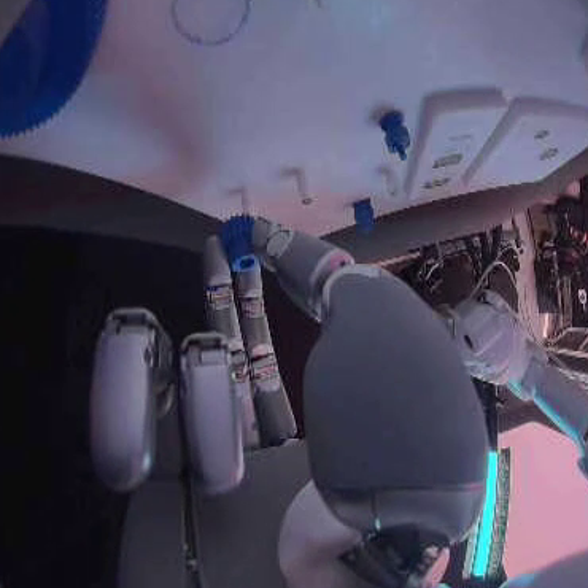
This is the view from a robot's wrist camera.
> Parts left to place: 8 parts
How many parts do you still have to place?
8 parts
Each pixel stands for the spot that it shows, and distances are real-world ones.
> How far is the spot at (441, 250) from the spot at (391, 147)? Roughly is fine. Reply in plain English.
About 134 cm.
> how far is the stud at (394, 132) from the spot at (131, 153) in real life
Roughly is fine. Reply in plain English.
Best guess: 14 cm.
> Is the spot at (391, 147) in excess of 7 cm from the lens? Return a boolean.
True
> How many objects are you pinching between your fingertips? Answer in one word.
One
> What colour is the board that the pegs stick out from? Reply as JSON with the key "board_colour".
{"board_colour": "white"}
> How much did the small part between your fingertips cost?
Can't tell from the photo.
